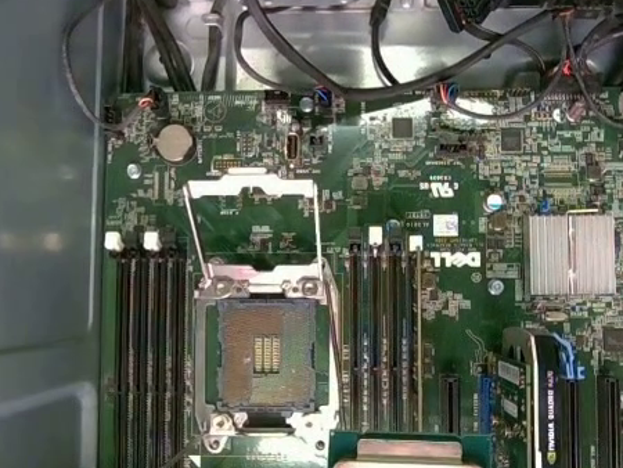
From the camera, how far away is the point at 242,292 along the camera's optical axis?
0.29 meters

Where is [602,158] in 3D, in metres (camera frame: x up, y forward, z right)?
(0.040, 0.285, 0.155)

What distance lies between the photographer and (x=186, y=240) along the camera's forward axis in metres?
0.30

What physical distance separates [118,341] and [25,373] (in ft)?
0.20

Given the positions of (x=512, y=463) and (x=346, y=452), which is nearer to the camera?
(x=346, y=452)

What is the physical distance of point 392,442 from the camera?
148 mm

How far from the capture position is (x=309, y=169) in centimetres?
29.9

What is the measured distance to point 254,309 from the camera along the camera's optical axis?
28.8 centimetres

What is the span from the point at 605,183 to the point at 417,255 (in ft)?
0.36

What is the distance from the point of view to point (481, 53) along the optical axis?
280mm

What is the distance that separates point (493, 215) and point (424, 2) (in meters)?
0.13

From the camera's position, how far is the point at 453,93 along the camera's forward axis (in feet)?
0.93

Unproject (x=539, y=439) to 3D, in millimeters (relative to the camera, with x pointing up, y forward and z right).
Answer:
(-81, 206, 90)

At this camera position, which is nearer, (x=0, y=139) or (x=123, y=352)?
(x=0, y=139)

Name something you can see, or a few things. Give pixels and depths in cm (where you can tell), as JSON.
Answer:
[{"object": "cpu cover", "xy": [254, 186]}, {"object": "finned heat sink", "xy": [573, 255], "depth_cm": 27.2}, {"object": "thin wire lever", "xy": [170, 463]}]

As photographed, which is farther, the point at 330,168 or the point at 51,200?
the point at 330,168

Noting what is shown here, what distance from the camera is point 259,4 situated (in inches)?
9.38

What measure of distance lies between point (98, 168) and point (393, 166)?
0.16m
